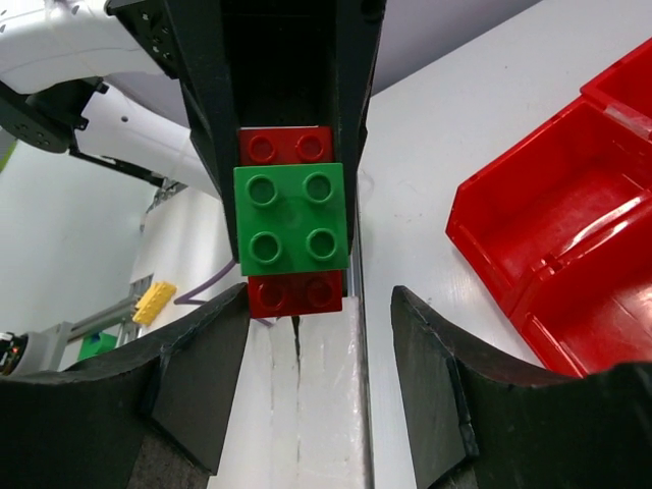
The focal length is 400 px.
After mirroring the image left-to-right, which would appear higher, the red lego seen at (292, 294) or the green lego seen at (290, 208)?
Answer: the green lego
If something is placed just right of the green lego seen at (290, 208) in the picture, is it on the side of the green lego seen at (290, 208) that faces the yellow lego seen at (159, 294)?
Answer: no
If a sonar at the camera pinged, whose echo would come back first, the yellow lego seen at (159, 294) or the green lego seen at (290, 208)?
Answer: the green lego
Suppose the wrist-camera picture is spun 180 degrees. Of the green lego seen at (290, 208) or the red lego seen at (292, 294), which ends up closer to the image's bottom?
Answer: the green lego
